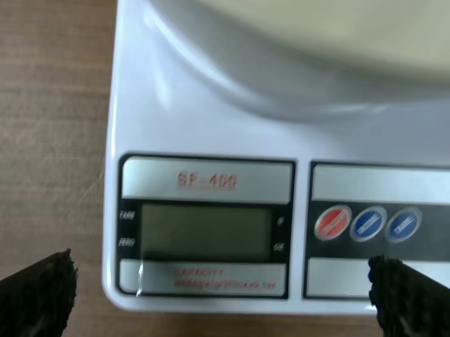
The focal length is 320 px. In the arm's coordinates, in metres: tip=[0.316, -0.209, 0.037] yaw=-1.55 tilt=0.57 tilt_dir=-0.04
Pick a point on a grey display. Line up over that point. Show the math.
Grey display: at (205, 232)
Going straight down, the gripper lands at: (224, 256)
Error right in the image ~ -0.008 m
Error up in the image ~ 0.009 m
Image right, in the arm's axes = (cos(yaw), sin(yaw)) = (cos(-1.55), sin(-1.55)) = (0.021, -1.000)
Image up, in the arm's axes = (-sin(yaw), cos(yaw)) = (1.000, 0.021)
Move = error right * image right + error up * image up = -0.008 * (0.021, -1.000) + 0.009 * (1.000, 0.021) = (0.009, 0.008) m
Goal = tip + move = (0.316, -0.209) + (0.009, 0.008) = (0.325, -0.201) m
Length of the move = sqrt(0.009**2 + 0.008**2) = 0.012 m
Lined up before the move (within 0.02 m)? 0.012 < 0.02, so yes
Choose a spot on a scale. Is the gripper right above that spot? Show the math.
Scale: at (209, 112)
Going straight down, the gripper lands at: (224, 256)
Error right in the image ~ -0.007 m
Error up in the image ~ 0.055 m
Image right, in the arm's axes = (cos(yaw), sin(yaw)) = (cos(-1.55), sin(-1.55)) = (0.021, -1.000)
Image up, in the arm's axes = (-sin(yaw), cos(yaw)) = (1.000, 0.021)
Move = error right * image right + error up * image up = -0.007 * (0.021, -1.000) + 0.055 * (1.000, 0.021) = (0.055, 0.008) m
Goal = tip + move = (0.316, -0.209) + (0.055, 0.008) = (0.371, -0.201) m
Length of the move = sqrt(0.055**2 + 0.008**2) = 0.056 m
Lined up (within 0.02 m)? 0.056 >= 0.02, so no
